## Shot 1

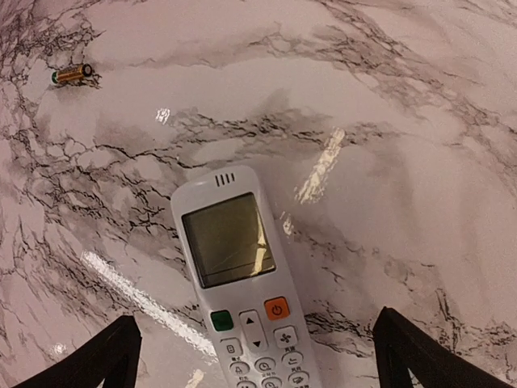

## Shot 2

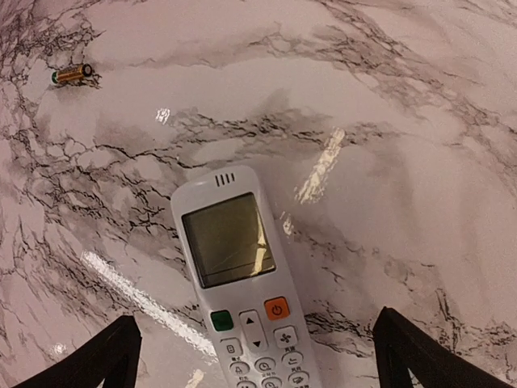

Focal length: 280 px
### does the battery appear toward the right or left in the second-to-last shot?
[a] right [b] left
[b]

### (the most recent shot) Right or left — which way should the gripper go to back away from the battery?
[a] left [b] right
[b]

